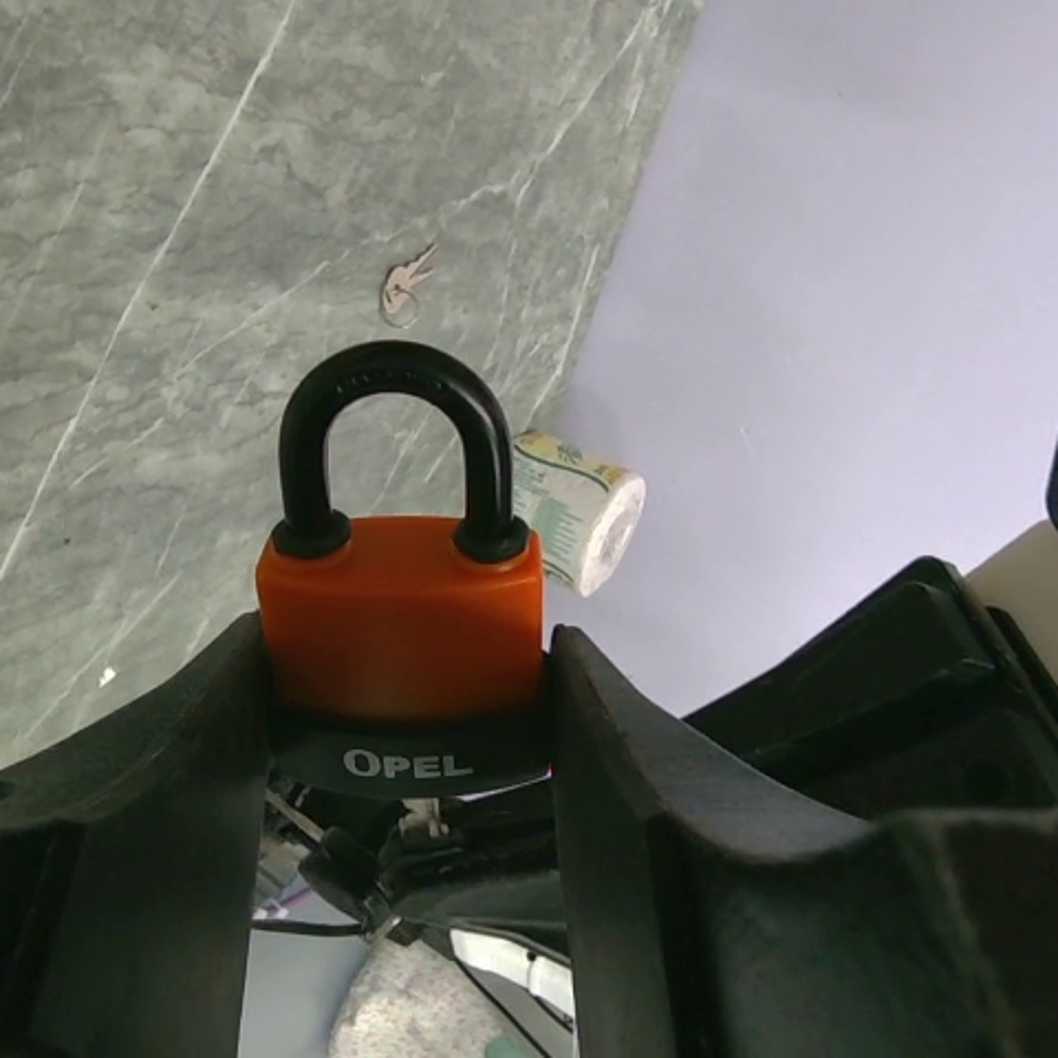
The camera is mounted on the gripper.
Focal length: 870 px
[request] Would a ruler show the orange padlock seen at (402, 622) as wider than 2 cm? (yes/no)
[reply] Yes
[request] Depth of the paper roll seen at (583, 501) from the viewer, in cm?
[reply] 60.7 cm
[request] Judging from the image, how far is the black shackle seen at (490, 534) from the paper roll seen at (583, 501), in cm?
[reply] 49.4 cm
